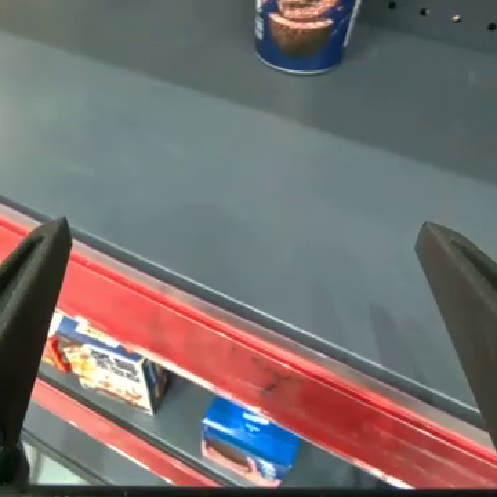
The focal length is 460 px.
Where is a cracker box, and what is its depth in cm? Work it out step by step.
Pixel: (249, 443)
Edges: (203, 420), (289, 467)
Span in the image = √((289 − 203)² + (467 − 420)²) = 98 px
Real span ≈ 9.4 cm
Distance from the camera = focal length × real span / span in the image = 460 × 9.4 / 98 = 44.1 cm
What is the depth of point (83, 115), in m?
0.305
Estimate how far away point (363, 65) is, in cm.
34.7
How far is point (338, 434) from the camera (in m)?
0.212
